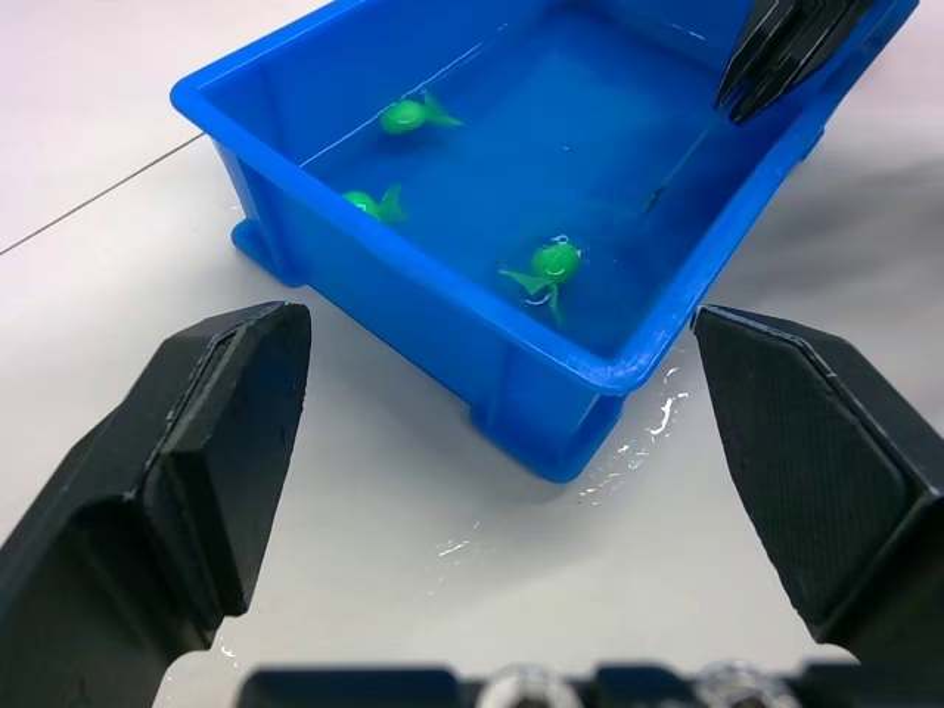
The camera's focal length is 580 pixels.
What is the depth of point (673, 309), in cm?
16.7
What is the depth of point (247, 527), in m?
0.069
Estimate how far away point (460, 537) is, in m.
0.209
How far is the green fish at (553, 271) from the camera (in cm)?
25.0
